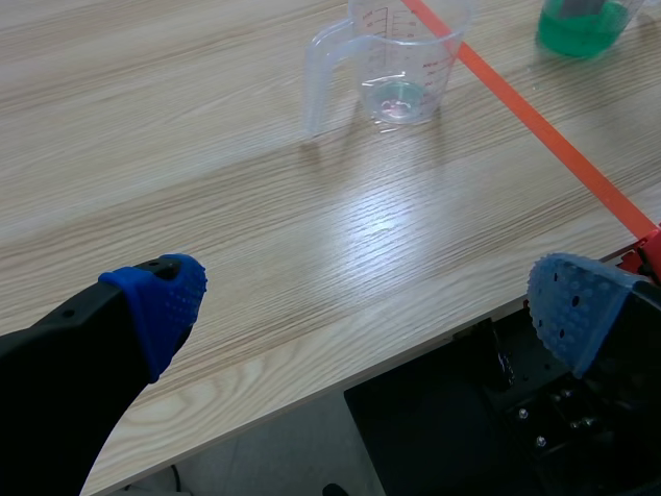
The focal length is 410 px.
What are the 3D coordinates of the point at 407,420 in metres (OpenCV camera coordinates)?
(0.086, 0.194, 0.453)

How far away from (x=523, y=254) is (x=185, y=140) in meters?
0.294

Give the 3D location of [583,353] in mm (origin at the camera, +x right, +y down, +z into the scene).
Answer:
(55, 23, 88)

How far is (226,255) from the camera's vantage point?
0.300m

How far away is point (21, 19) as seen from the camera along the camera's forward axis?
0.479m

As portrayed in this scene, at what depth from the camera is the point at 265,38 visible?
439 millimetres

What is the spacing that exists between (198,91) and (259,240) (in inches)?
7.40

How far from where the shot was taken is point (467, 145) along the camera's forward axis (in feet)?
1.129

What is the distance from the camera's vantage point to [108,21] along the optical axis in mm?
469

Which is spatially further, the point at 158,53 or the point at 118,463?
the point at 158,53

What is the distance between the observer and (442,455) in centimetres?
43.0

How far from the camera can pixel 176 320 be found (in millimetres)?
97

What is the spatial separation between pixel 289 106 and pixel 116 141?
0.158 metres

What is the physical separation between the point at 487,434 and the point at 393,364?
24.3 cm

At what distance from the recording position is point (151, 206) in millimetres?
328

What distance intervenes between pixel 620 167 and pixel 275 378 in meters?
0.313

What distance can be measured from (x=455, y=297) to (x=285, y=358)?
120 mm

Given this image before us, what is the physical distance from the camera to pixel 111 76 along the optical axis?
41.8 centimetres

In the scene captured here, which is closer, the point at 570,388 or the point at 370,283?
the point at 370,283

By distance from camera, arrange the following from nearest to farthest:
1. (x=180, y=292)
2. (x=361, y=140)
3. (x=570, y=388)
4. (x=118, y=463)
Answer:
(x=180, y=292) → (x=118, y=463) → (x=361, y=140) → (x=570, y=388)

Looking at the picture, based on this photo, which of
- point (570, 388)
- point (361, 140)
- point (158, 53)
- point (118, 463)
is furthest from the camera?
point (158, 53)

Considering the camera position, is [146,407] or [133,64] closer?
[146,407]

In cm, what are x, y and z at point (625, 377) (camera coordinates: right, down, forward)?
(5.8, 2.5, 7.8)
